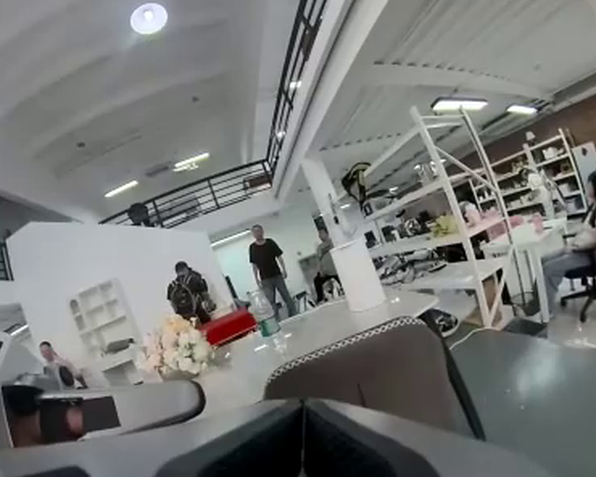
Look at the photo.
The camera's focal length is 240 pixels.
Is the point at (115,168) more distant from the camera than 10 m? No
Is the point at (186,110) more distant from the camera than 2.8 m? Yes
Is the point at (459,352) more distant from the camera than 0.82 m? Yes
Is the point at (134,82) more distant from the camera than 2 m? Yes
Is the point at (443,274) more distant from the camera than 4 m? No
